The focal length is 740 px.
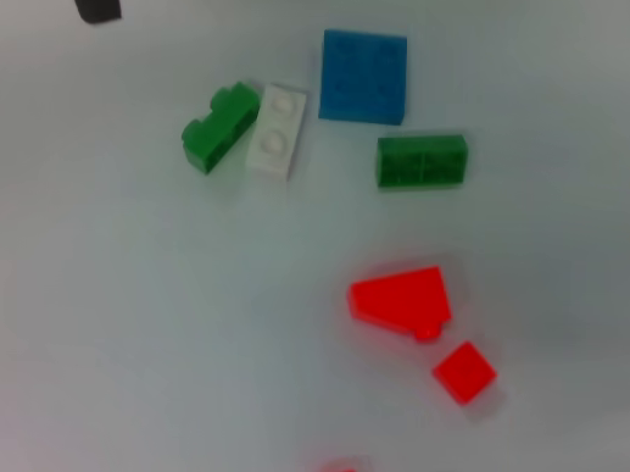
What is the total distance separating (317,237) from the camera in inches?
10.54

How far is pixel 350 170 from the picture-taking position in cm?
27.5

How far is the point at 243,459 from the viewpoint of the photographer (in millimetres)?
246

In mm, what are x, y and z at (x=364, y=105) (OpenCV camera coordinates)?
(18, -48, 272)

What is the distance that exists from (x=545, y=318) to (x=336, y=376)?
3.08 inches

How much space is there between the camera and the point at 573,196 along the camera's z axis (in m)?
0.277

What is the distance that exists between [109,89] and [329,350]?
0.126m

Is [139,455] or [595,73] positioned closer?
[139,455]

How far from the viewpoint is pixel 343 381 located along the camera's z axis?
255 millimetres

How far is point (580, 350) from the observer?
0.262 metres

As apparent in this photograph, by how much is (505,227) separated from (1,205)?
7.10 inches

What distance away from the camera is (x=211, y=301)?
25.9 cm

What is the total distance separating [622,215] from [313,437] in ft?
0.462

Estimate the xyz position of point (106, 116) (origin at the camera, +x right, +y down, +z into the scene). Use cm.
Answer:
(-7.6, -4.4, 27.5)

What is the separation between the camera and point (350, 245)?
26.7cm

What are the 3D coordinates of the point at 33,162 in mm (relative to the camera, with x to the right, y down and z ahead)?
(-100, -26, 269)

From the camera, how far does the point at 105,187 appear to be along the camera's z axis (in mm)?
268

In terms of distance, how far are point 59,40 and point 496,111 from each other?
0.549 feet

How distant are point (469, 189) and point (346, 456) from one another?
10.7 cm
